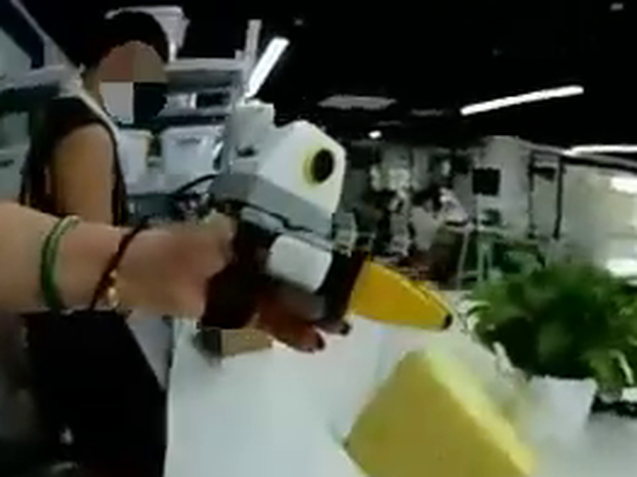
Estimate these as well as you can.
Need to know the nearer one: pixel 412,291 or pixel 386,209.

pixel 412,291

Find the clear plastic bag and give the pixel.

clear plastic bag not found

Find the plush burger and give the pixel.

not visible

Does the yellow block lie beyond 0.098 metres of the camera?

yes

